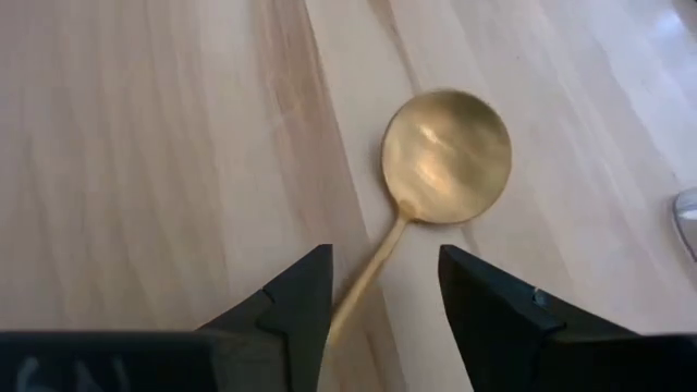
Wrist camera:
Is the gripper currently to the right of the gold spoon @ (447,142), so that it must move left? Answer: no
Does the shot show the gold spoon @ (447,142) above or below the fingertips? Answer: In the shot, the gold spoon @ (447,142) is above the fingertips.
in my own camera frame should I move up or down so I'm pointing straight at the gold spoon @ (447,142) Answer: To line up on the gold spoon @ (447,142), the camera view shows the gripper should go up.
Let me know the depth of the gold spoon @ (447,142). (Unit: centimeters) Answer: Measured from the camera, the gold spoon @ (447,142) is 13.8cm away.
